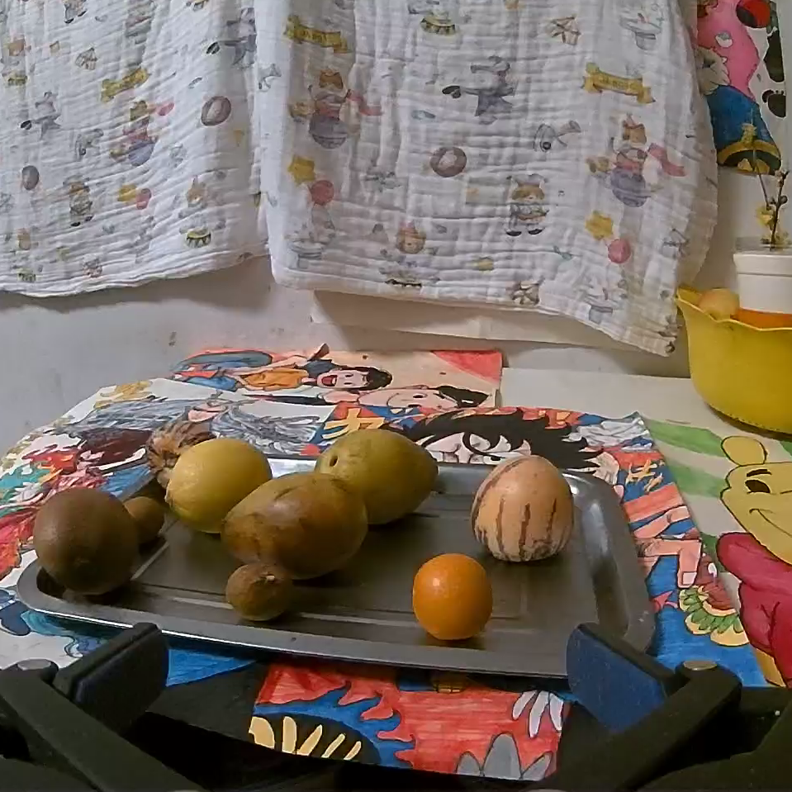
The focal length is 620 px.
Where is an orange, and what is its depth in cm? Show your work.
Pixel: (449, 595)
Edge pixels: (412, 596), (491, 596)
Span in the image = 491 - 412 = 79 px
True span ~ 3.2 cm
Distance from the camera = focal length * true span / span in the image = 620 * 3.2 / 79 = 25.1 cm
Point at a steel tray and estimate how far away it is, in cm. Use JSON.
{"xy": [353, 613], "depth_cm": 28.0}
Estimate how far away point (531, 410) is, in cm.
50.7
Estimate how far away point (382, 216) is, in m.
0.589
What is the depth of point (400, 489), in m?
0.340
